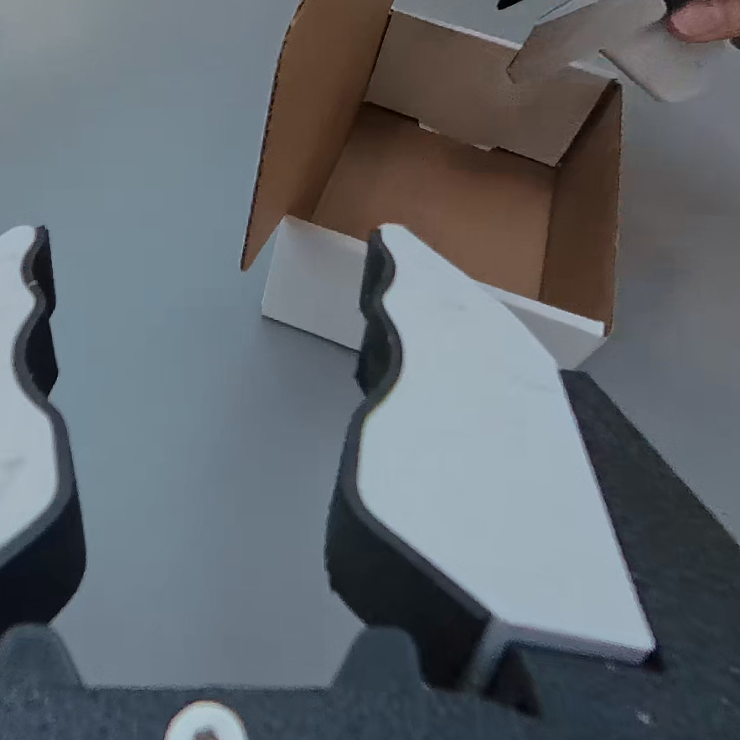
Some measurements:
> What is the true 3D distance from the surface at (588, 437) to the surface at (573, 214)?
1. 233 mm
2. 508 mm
1
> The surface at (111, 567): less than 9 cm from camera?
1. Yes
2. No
2
